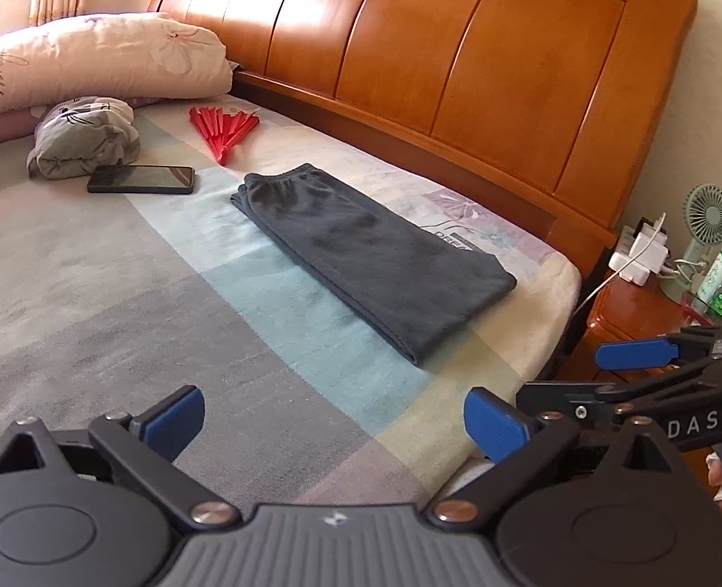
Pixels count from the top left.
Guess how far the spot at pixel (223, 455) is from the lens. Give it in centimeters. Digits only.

26

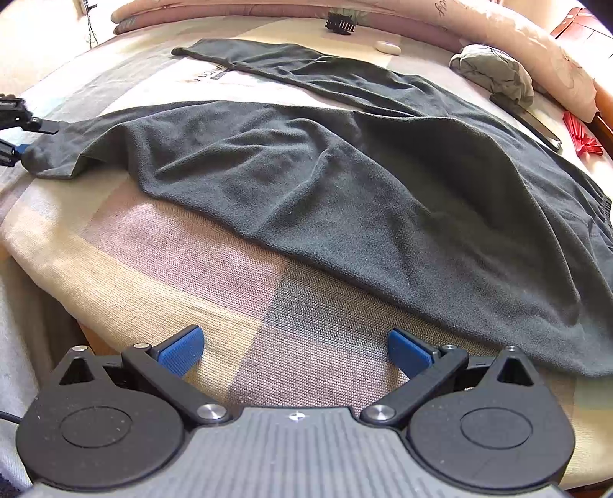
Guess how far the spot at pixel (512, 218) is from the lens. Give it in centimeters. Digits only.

18

